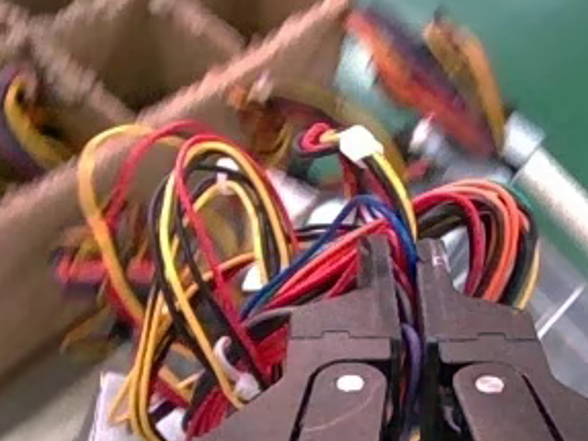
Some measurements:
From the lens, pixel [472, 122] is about 22.3 in away.
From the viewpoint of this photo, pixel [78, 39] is 22.1 in away.
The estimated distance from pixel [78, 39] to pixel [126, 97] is 2.9 in.
